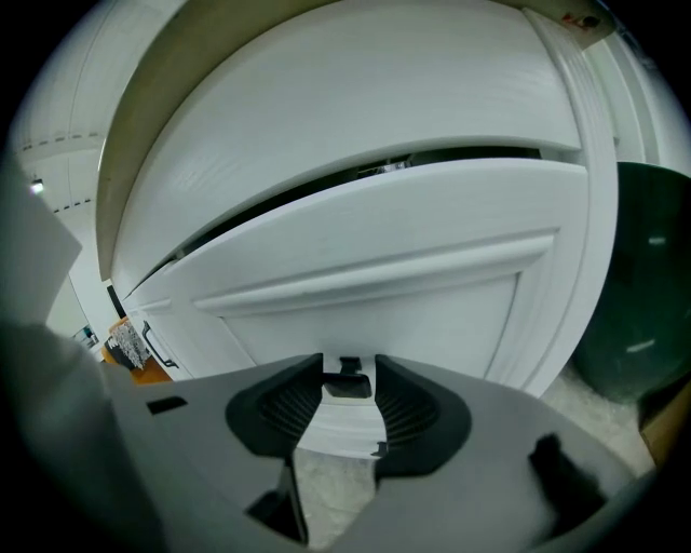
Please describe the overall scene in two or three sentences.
A gripper with black ribbed fingers is positioned in front of a white cabinet with a panelled front, and a dark gap is visible below its upper panel. A glossy dark green rounded object stands to the right, while a dark handle and some orange and patterned items appear to the left. The view is strongly curved by a fisheye lens, and the corners of the image are black.
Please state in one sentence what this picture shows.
The picture shows a wide-angle view of a gripper in front of white cabinetry, with a dark green rounded object to the right.
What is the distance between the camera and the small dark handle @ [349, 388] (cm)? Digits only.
10.3
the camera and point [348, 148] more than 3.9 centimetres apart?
Yes.
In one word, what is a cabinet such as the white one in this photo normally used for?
Storage
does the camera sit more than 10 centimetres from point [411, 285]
No.
